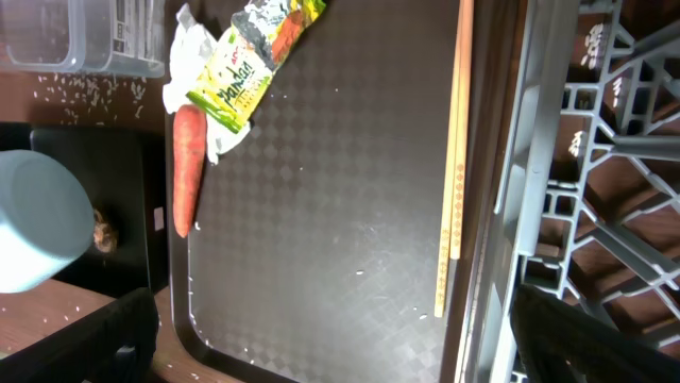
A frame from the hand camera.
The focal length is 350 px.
The carrot at x=189, y=127 lies ahead of the gripper tips, along the gripper axis, by 24 cm.
Relative to the end effector, the carrot at x=189, y=127 falls on the left.
